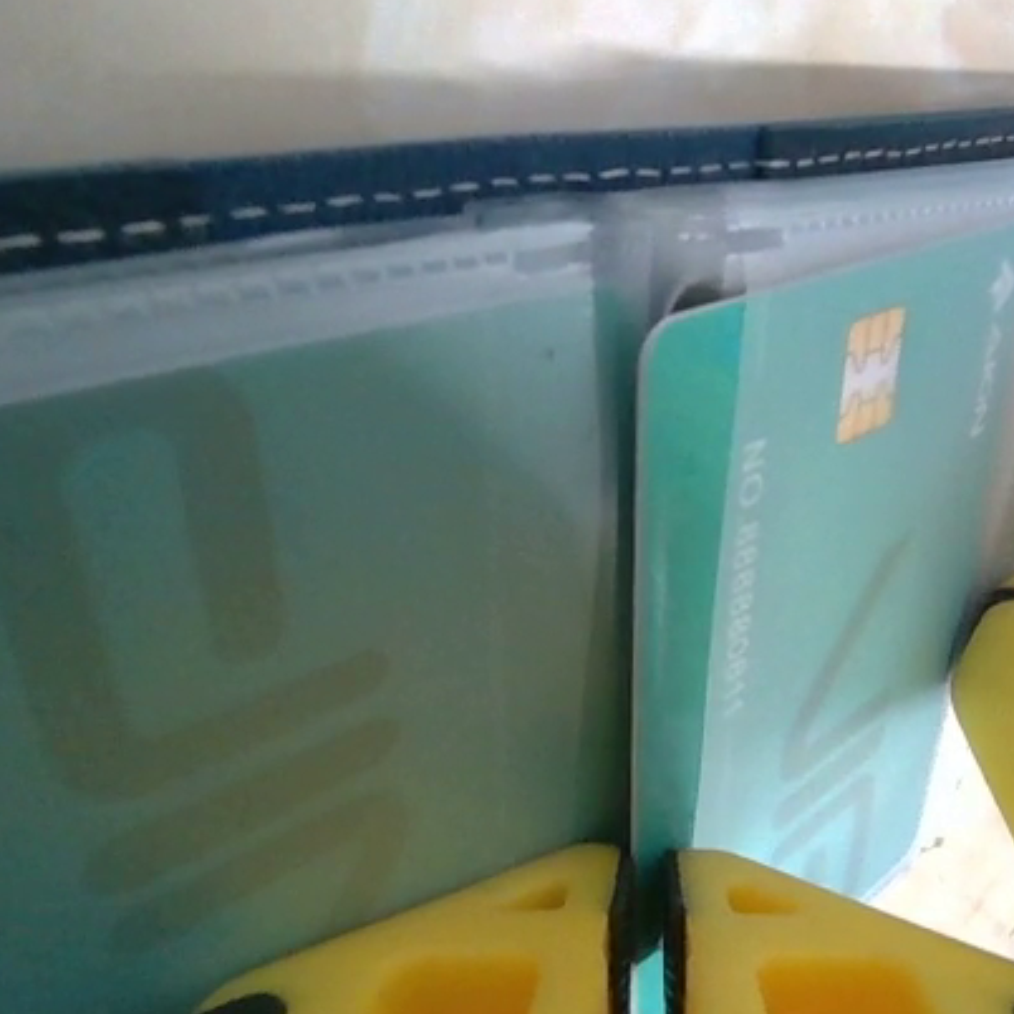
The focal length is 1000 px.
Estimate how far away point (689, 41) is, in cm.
7.6
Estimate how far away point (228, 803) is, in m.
0.06
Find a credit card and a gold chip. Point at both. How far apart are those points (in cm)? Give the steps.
Credit card: pixel (836, 551), depth ≈ 9.2 cm
Gold chip: pixel (874, 374), depth ≈ 8.6 cm
Gap in the image plane ≈ 1.5 cm
Depth gap = 9.2 − 8.6 = 0.6 cm
Distance = √(gap in the image plane² + depth gap²) = √(1.5² + 0.6²) = 1.6 cm
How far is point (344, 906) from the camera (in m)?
0.07
